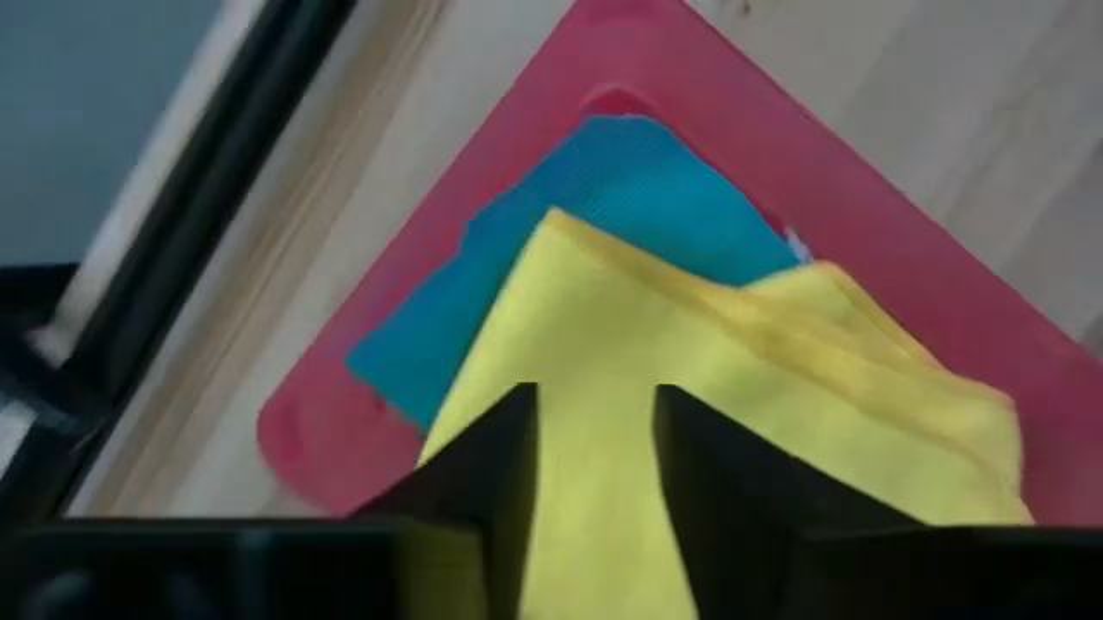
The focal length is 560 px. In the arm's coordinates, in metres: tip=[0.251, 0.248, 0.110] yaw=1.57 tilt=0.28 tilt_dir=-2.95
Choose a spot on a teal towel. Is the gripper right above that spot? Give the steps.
Teal towel: pixel (623, 174)
Where the gripper would land: (599, 349)
Offset right in the image: about 0.010 m
Offset up in the image: about 0.066 m
Image right, in the arm's axes = (cos(yaw), sin(yaw)) = (cos(1.57), sin(1.57)) = (0.001, 1.000)
Image up, in the arm's axes = (-sin(yaw), cos(yaw)) = (-1.000, 0.001)
Move = offset right * image right + offset up * image up = 0.010 * (0.001, 1.000) + 0.066 * (-1.000, 0.001) = (-0.066, 0.010) m
New position = tip + move = (0.251, 0.248) + (-0.066, 0.010) = (0.185, 0.258) m
Distance to move = sqrt((-0.066)^2 + 0.010^2) = 0.067 m
Lined up (within 0.02 m)? 0.067 >= 0.02, so no
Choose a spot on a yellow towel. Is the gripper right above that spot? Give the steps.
Yellow towel: pixel (610, 326)
Where the gripper would land: (599, 349)
Offset right in the image: about 0.004 m
Offset up in the image: about 0.008 m
Image right, in the arm's axes = (cos(yaw), sin(yaw)) = (cos(1.57), sin(1.57)) = (0.001, 1.000)
Image up, in the arm's axes = (-sin(yaw), cos(yaw)) = (-1.000, 0.001)
Move = offset right * image right + offset up * image up = 0.004 * (0.001, 1.000) + 0.008 * (-1.000, 0.001) = (-0.008, 0.004) m
New position = tip + move = (0.251, 0.248) + (-0.008, 0.004) = (0.243, 0.252) m
Distance to move = sqrt((-0.008)^2 + 0.004^2) = 0.009 m
Lined up (within 0.02 m)? 0.009 < 0.02, so yes
